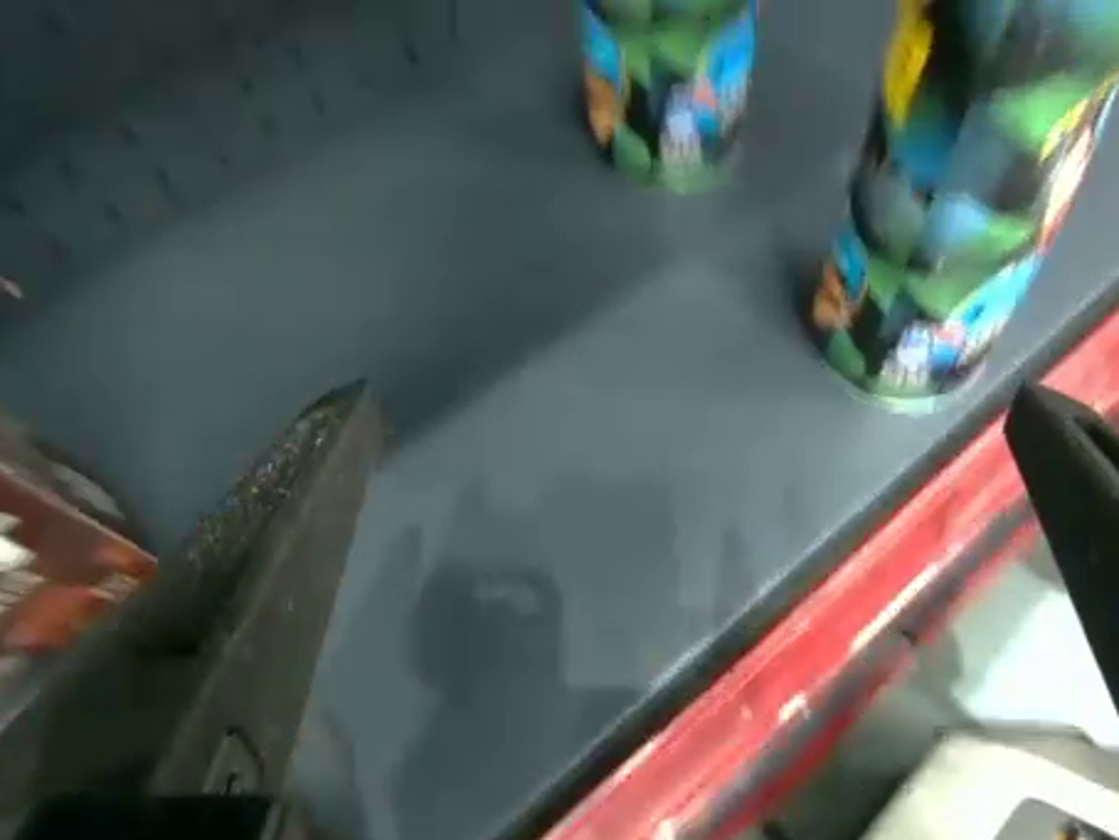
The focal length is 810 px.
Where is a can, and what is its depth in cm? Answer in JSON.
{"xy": [671, 48], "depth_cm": 27.9}
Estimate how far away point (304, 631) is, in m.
0.098
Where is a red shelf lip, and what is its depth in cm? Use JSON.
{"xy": [666, 787], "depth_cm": 24.9}
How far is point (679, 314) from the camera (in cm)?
30.6
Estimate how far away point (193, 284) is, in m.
0.319
